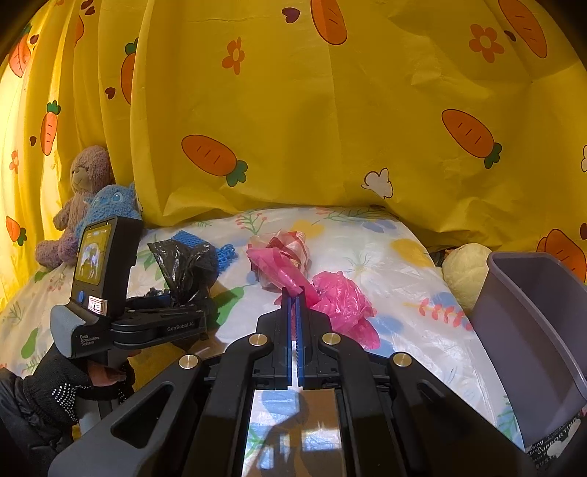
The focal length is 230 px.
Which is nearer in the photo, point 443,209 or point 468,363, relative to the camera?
point 468,363

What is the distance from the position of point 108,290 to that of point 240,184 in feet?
1.300

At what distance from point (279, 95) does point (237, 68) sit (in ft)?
0.430

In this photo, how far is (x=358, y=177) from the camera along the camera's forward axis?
35.5 cm

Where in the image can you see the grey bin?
(532, 330)

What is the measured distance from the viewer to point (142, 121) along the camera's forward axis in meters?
0.316

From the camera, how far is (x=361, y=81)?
0.904ft

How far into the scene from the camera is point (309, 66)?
0.859 feet

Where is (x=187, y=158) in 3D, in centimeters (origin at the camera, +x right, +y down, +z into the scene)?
(-23.1, -18.1, 44.2)

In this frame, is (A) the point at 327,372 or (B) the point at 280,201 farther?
(B) the point at 280,201

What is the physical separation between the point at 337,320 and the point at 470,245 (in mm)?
360

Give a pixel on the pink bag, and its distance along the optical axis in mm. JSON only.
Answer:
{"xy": [341, 297], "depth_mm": 145}

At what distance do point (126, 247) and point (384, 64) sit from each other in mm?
468

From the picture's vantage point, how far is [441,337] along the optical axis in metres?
0.188

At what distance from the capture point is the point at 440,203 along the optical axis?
0.397 meters

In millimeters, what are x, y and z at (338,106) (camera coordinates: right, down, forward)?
(69, -195, 286)

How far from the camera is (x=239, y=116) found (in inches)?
15.39

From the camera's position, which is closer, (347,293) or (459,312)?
(347,293)

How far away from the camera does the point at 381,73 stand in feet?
0.980
